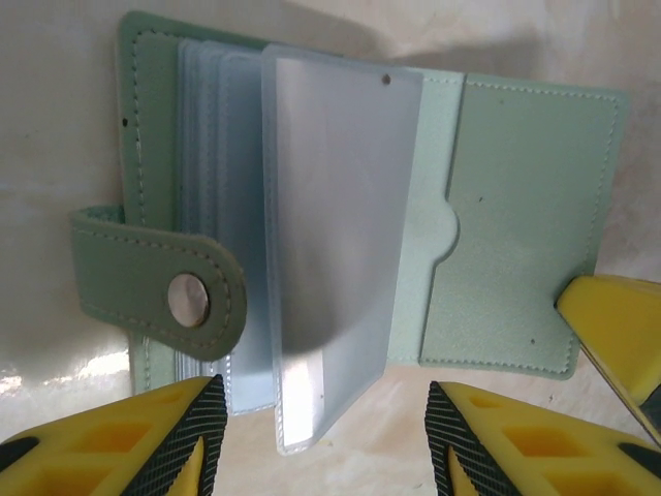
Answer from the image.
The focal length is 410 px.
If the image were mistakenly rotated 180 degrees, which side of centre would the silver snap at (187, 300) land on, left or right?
right
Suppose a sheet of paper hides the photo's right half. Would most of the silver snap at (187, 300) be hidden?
no
